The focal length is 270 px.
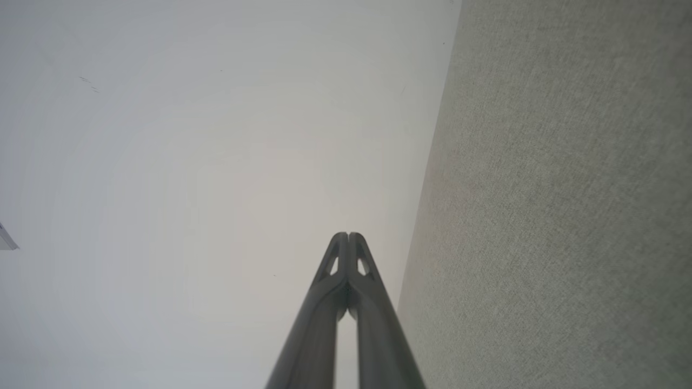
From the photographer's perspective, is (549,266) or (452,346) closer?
(549,266)

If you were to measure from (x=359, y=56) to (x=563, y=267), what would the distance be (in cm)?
46.5

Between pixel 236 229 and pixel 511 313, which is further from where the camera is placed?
pixel 236 229

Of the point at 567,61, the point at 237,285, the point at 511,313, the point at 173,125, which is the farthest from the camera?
the point at 237,285

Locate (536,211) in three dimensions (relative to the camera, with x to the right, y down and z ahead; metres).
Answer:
(0.121, 0.010, 0.167)

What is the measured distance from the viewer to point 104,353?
73.9 centimetres

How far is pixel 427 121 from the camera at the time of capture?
1.799ft

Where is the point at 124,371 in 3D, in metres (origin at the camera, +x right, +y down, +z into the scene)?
(-0.673, 0.538, 0.782)

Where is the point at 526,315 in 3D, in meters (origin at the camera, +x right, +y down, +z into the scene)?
(0.122, 0.080, 0.176)

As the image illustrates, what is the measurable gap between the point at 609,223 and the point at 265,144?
514 millimetres

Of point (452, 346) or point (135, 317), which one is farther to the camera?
point (135, 317)

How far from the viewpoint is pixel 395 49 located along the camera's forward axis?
0.487 m

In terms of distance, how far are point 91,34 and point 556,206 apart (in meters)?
0.679

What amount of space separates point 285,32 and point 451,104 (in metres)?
0.333

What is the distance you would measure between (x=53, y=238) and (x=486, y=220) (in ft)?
2.796

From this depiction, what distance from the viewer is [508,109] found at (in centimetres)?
19.5

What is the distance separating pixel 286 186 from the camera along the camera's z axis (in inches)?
22.46

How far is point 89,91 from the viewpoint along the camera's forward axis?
46.9cm

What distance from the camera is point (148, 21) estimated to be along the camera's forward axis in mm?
429

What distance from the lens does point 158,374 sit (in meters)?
0.811

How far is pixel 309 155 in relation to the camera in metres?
0.547

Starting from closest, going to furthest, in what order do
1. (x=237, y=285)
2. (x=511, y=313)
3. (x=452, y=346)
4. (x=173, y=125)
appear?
(x=511, y=313) < (x=452, y=346) < (x=173, y=125) < (x=237, y=285)

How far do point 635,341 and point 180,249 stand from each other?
0.754m
